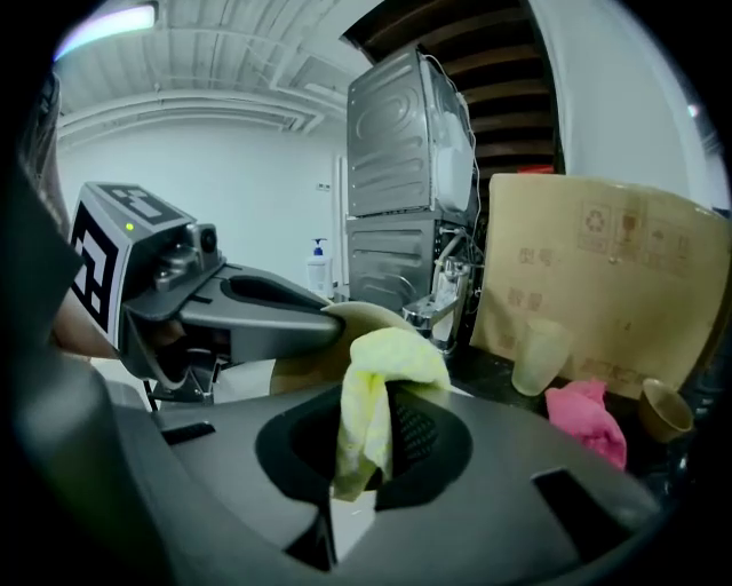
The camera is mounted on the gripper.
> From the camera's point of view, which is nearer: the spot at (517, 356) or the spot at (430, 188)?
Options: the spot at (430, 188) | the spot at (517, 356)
the spot at (517, 356)
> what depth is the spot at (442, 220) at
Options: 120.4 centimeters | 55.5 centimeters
55.5 centimeters
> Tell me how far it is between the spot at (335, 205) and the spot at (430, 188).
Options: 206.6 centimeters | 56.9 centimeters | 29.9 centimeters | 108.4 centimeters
206.6 centimeters
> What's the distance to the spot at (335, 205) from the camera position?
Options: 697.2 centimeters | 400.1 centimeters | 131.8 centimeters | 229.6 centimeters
229.6 centimeters
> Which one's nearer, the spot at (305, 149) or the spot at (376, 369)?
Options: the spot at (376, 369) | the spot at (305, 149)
the spot at (376, 369)
